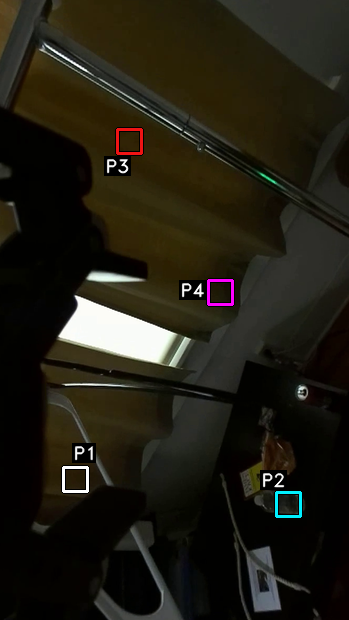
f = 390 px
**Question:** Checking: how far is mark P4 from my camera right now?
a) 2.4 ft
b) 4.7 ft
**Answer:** b

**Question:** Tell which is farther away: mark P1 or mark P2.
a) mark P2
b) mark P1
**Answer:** b

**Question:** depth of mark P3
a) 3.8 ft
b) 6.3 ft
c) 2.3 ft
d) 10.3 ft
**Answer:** a

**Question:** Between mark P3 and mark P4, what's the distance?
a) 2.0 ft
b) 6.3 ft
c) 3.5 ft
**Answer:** a

